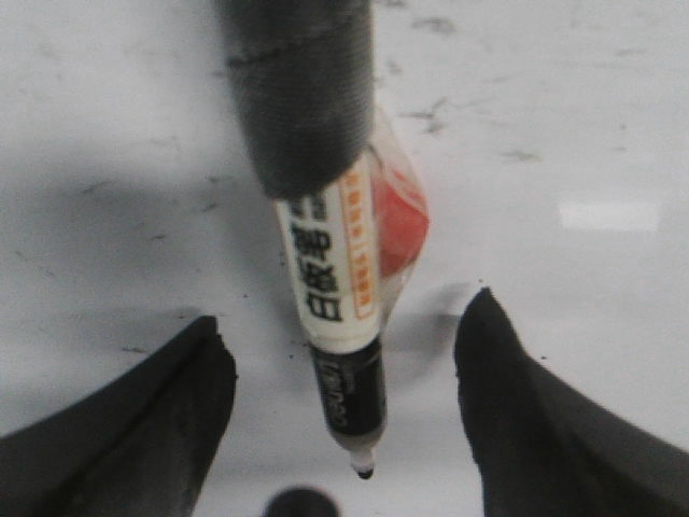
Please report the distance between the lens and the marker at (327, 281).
Around 8.5 cm

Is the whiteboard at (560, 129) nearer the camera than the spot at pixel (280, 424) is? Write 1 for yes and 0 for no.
1

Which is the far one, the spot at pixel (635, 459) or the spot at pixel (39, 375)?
The spot at pixel (39, 375)

